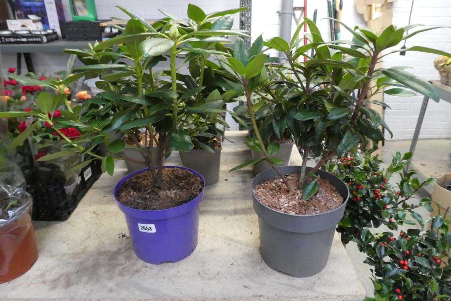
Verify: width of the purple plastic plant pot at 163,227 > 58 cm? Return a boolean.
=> False
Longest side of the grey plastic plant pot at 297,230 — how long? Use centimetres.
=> About 26.3 cm, I think.
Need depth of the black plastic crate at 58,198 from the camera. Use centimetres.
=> Roughly 111.2 cm from the viewpoint.
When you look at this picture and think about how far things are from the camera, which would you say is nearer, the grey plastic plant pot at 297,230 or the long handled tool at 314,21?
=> The grey plastic plant pot is nearer.
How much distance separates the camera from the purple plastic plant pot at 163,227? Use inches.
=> The purple plastic plant pot at 163,227 sits about 36.8 in away.
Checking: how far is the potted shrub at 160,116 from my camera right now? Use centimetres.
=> 84.8 cm.
